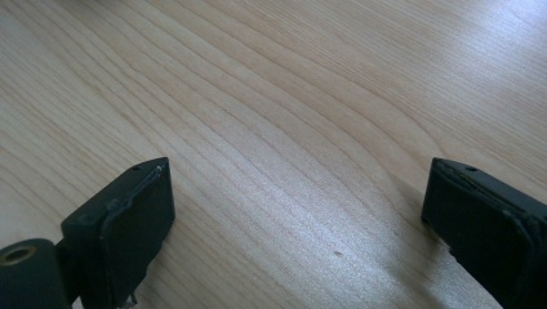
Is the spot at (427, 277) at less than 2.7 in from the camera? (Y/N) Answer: N
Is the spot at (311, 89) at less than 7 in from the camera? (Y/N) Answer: Y
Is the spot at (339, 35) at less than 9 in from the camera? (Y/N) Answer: Y
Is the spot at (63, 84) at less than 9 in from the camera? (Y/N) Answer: Y
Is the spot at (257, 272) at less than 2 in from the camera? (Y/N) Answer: N
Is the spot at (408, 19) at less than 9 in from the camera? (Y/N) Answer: Y
